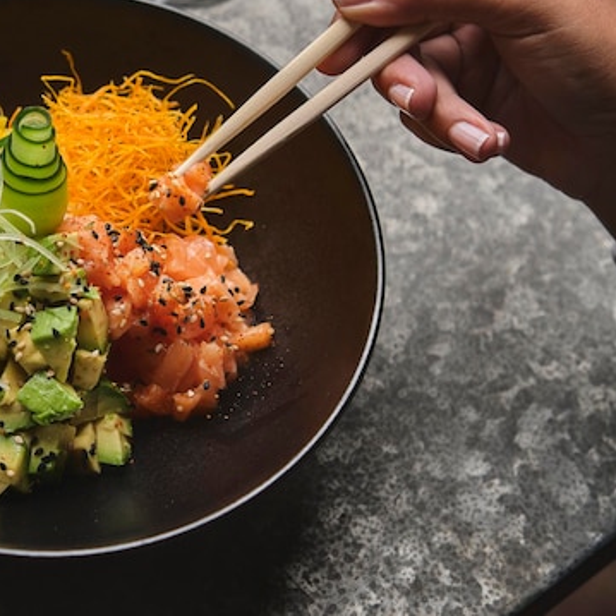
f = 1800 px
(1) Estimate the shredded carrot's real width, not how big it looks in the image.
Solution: 0.069 metres.
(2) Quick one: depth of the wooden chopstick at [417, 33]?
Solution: 0.632 metres.
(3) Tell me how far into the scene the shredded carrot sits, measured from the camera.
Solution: 0.664 metres.
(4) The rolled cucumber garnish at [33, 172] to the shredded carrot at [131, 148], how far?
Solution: 0.061 metres.
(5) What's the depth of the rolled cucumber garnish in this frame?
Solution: 0.613 metres.
